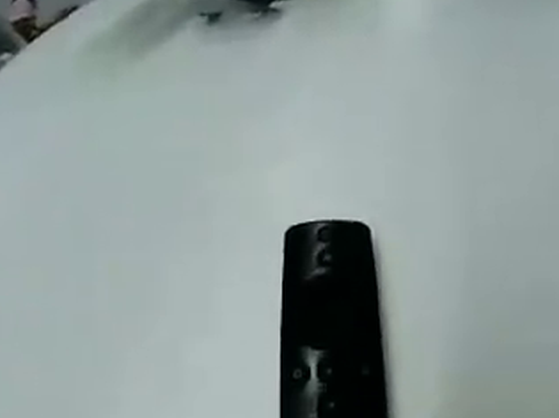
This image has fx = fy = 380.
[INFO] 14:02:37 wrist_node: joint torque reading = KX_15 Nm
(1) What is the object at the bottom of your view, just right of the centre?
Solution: It looks like a slim black remote control.
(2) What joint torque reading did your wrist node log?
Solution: KX_15 Nm
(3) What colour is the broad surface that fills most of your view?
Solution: The surface is white.
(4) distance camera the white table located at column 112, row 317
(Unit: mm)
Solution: approximately 169mm
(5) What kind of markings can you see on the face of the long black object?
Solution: Small round button shapes
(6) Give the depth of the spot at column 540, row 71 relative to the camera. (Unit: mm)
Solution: approximately 261mm
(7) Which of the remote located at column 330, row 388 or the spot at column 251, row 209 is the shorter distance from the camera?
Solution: the remote located at column 330, row 388
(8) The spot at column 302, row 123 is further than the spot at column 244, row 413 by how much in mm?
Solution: approximately 104mm
